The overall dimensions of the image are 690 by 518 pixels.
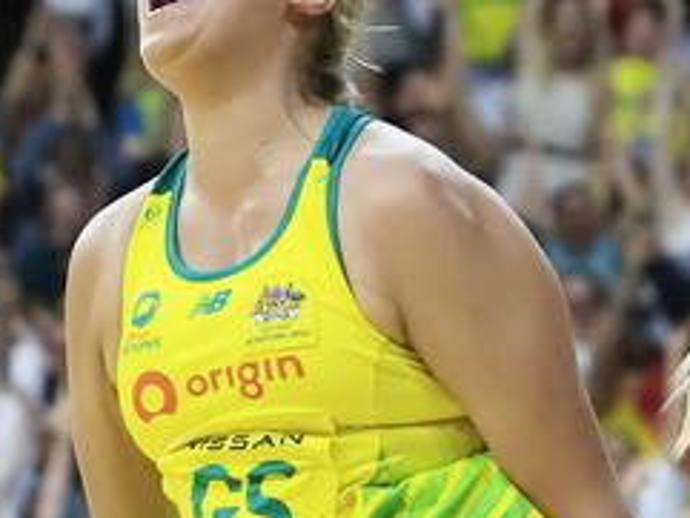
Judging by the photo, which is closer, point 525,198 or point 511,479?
point 511,479

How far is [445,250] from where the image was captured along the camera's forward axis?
4191 mm

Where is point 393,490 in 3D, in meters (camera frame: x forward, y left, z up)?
(4.20, -0.06, -0.29)

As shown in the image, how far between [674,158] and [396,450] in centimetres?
997

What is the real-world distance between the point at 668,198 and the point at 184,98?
31.2ft

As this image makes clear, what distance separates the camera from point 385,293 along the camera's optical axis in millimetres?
4226

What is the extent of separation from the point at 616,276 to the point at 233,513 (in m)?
9.31

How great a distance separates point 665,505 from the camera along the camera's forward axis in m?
11.6

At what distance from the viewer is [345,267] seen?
4231mm

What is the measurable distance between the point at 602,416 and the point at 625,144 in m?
1.81

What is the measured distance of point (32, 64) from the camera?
14.6 meters

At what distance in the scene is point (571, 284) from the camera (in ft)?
42.7

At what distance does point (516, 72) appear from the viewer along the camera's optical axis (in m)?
14.6

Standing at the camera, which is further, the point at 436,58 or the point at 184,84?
the point at 436,58

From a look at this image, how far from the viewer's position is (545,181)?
46.0ft

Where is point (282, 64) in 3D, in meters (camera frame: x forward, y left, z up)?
(4.45, 0.08, 0.26)

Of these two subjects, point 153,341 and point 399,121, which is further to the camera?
point 399,121

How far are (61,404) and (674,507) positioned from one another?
2340 mm

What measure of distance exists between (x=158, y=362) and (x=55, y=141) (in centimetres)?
988

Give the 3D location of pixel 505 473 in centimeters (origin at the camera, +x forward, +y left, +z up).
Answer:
(428, -20, -27)

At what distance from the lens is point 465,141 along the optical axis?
545 inches
